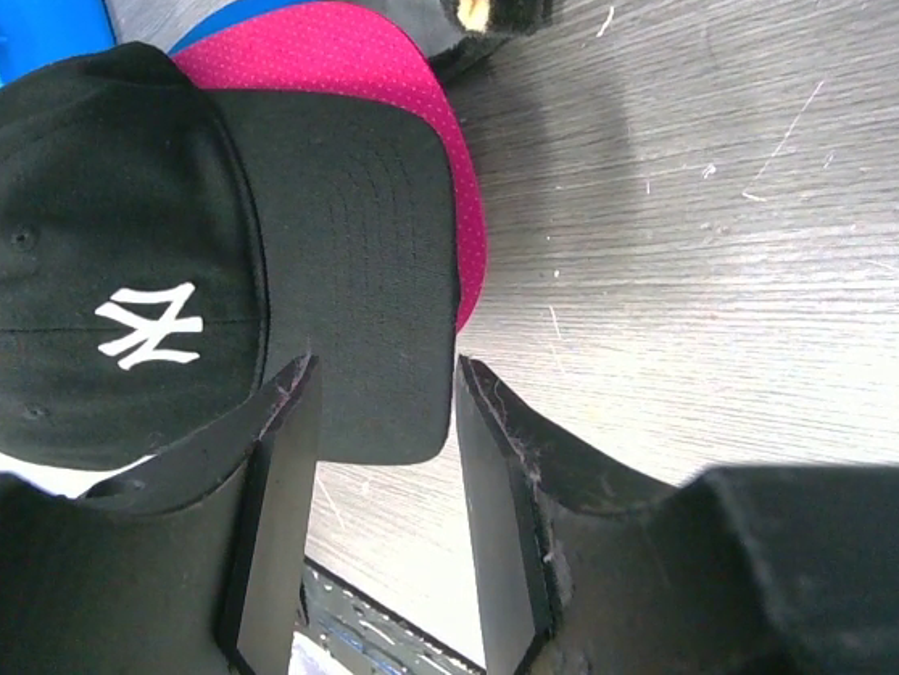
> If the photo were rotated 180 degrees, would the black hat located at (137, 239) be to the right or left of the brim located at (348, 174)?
right
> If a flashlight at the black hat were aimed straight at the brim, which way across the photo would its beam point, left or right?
right
